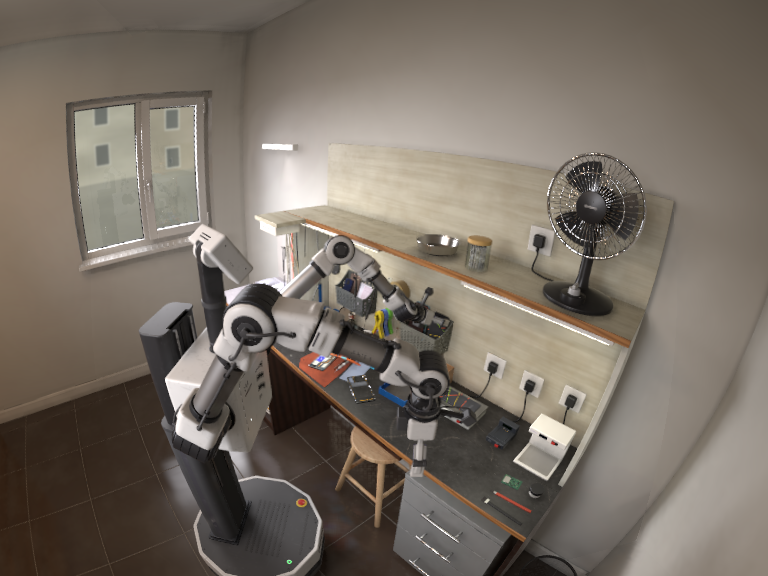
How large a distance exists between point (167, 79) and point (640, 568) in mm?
3290

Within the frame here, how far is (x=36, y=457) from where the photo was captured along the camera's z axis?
147.7cm

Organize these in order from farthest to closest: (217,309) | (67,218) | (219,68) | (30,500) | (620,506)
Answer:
(219,68)
(67,218)
(30,500)
(620,506)
(217,309)

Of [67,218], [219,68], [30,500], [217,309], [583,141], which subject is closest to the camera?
[217,309]

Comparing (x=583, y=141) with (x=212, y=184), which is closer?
(x=583, y=141)

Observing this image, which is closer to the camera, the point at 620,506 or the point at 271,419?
the point at 620,506

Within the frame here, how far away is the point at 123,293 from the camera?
2.198 metres

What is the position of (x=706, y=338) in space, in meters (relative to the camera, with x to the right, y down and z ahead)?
(0.918, 0.144, 0.776)

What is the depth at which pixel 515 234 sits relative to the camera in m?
1.165

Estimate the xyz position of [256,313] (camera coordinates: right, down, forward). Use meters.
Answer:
(-0.195, 0.039, 0.549)

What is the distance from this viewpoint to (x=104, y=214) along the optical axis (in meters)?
3.218

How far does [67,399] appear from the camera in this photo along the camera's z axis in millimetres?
2003

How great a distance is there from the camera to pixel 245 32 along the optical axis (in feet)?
6.981

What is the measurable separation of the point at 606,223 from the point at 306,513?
1.554 m

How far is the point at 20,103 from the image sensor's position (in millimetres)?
1267

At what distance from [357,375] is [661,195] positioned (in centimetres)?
128.9

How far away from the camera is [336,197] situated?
70.92 inches

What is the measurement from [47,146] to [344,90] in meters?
1.881

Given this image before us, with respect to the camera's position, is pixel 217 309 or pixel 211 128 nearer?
pixel 217 309

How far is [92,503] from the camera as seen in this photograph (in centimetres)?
135.9

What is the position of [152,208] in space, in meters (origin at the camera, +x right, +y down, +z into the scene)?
(-1.625, -0.558, 2.233)

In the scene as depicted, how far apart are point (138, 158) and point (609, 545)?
11.168 feet

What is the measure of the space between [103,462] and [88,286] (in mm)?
1168
